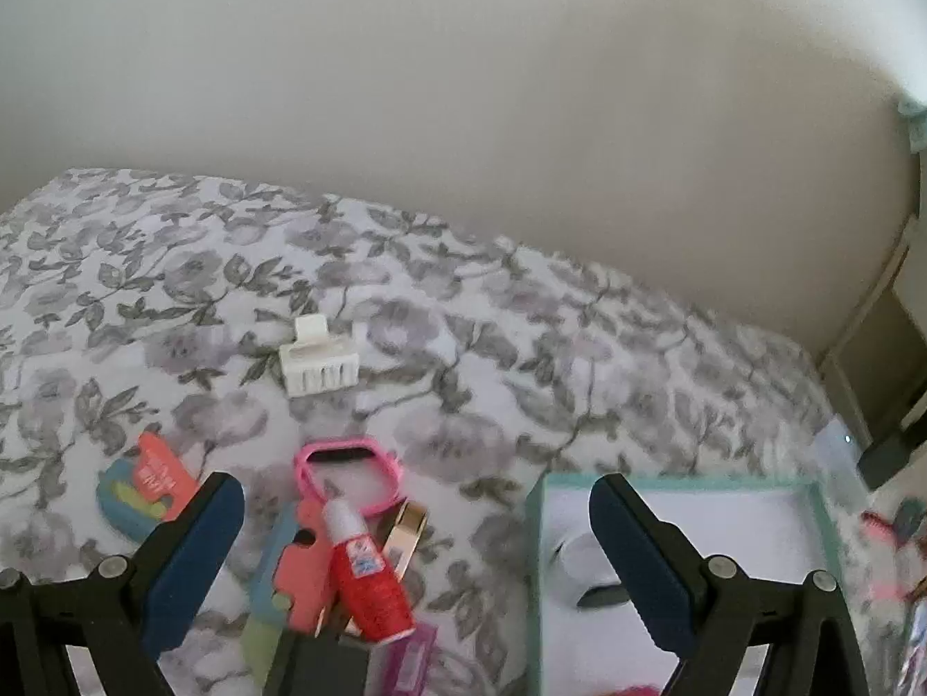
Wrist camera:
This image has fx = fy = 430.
Give me the depth of the tray @ x=537, y=575. Use m.
0.193 meters
Checking: how far is the red tube @ x=364, y=581 from my camera right now, in m?
0.172 meters
Judging by the image, how wide do you think the white hair clip @ x=319, y=358 is, in m?
0.053 meters
